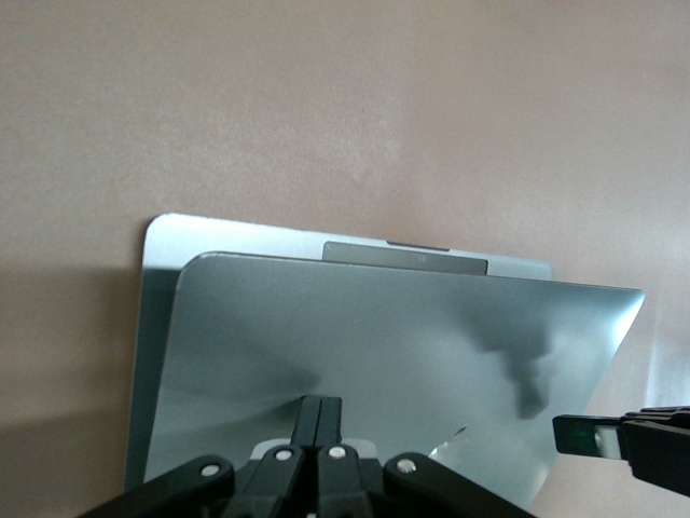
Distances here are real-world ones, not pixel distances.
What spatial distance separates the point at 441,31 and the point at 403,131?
7.0 centimetres

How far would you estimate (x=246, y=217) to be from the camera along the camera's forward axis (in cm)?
19.5

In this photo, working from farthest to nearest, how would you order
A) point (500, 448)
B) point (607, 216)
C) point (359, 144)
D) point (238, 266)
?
point (607, 216), point (500, 448), point (359, 144), point (238, 266)

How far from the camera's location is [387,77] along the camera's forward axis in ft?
0.770

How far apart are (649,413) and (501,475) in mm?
97

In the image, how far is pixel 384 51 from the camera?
9.12 inches

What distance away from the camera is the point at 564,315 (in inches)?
9.54

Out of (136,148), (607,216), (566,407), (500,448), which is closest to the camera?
(136,148)

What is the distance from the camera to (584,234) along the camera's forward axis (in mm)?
374

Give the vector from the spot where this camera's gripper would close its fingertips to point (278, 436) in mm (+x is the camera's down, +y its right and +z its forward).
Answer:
(10, -19, 10)

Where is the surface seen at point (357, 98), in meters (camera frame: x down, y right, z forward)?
(-0.089, 0.005, 0.225)

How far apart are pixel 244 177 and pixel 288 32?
0.242 ft

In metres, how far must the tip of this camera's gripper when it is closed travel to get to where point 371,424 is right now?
0.041

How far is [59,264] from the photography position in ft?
0.512

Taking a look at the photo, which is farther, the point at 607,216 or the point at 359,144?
the point at 607,216

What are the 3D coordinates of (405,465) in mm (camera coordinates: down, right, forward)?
(53, 15, 108)

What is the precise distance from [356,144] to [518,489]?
0.847 ft

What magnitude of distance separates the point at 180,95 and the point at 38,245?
0.264ft

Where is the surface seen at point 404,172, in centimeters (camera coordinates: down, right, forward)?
(-5.4, 3.4, 24.8)

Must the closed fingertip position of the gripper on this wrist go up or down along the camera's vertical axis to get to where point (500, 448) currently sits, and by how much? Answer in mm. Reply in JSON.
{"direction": "down", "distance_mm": 53}

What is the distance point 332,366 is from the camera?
0.175 metres

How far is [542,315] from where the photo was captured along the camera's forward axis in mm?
232

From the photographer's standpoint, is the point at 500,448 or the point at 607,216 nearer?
the point at 500,448

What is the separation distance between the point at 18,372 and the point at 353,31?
0.705ft

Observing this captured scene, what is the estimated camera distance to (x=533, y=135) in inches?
12.49

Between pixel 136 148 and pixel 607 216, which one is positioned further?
pixel 607 216

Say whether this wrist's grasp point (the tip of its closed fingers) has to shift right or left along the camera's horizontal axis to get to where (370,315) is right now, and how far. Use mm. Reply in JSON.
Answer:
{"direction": "right", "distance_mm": 20}
